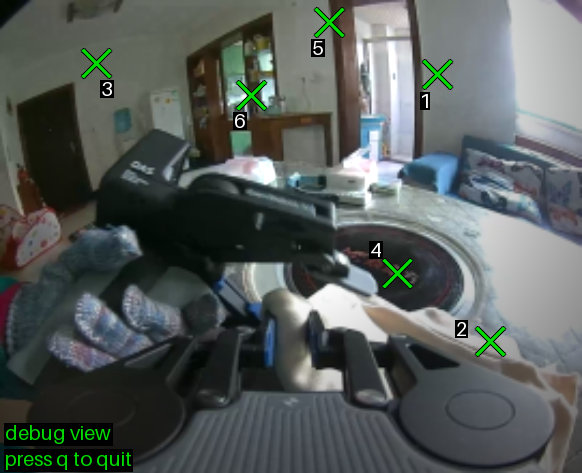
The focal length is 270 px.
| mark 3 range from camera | 2.62 m. |
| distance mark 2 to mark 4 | 0.15 m. |
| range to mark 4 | 0.32 m. |
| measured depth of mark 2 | 0.20 m. |
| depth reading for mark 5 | 1.90 m. |
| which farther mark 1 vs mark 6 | Mark 6. |
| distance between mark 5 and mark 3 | 3.63 m. |
